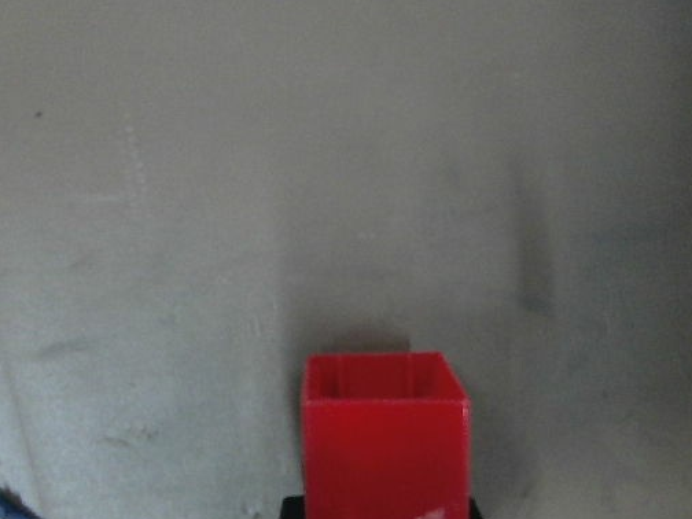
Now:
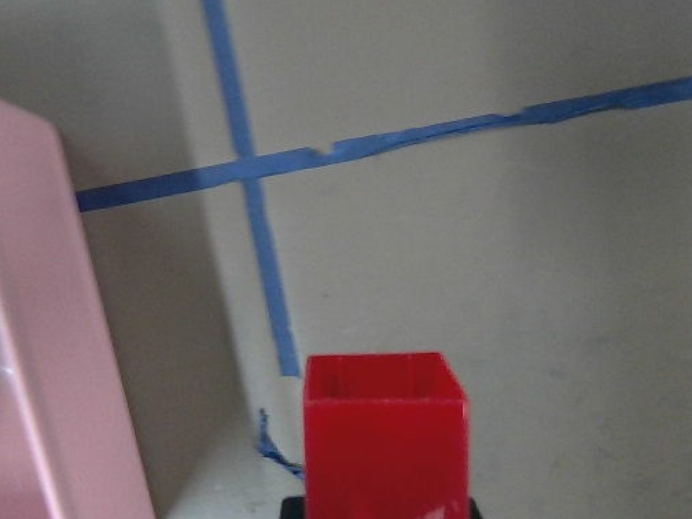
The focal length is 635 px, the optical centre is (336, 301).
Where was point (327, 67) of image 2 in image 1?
out of view
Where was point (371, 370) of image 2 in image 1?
moved
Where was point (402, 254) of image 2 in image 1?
[206, 33]
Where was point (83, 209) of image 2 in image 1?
out of view
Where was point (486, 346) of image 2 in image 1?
[385, 249]
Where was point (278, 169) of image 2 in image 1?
out of view
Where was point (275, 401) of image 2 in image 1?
out of view
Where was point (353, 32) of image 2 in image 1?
out of view
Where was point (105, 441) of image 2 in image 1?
out of view
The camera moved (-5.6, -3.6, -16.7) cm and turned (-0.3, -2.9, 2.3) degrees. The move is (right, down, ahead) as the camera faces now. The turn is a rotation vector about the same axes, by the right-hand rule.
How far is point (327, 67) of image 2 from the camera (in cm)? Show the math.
Same point in image 1: out of view, so can't triangulate
Estimated depth ≈ 29.3 cm
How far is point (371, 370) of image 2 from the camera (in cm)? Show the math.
Same point in image 1: it moved, so can't triangulate
Estimated depth ≈ 14.7 cm
